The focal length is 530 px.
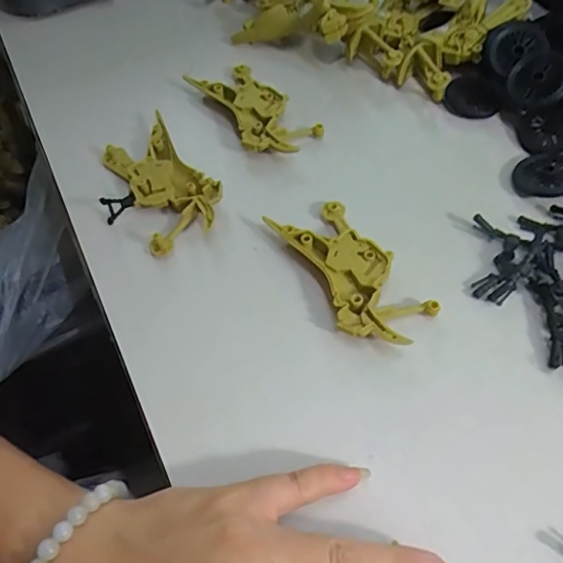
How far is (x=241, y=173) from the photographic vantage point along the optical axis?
34.4 cm

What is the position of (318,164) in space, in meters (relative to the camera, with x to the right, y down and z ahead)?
(0.024, -0.076, 0.348)

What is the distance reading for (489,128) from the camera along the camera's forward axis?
36.0cm

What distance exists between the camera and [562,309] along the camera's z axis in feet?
0.922

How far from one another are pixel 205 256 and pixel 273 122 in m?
0.105

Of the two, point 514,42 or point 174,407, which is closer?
point 174,407

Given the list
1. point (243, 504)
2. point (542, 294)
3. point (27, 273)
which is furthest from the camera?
point (27, 273)

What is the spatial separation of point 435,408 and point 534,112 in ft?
0.687

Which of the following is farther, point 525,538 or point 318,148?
point 318,148

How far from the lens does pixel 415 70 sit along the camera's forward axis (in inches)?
15.01

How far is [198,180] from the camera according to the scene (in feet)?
1.049

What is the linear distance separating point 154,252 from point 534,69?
10.49 inches

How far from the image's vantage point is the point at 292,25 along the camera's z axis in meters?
0.399

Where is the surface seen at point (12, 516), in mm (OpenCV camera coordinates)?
(-112, 97, 221)

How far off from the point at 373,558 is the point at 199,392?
108 mm

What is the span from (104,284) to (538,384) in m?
0.240

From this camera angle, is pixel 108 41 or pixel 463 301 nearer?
pixel 463 301

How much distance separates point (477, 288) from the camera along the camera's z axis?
29.0 cm

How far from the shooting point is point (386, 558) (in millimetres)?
206

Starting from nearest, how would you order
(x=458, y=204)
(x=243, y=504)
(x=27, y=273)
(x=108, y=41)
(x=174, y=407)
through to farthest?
(x=243, y=504), (x=174, y=407), (x=458, y=204), (x=27, y=273), (x=108, y=41)

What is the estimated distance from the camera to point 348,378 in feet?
0.870

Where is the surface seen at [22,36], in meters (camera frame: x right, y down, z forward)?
(-0.224, -0.212, 0.461)

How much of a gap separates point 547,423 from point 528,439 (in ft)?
0.044
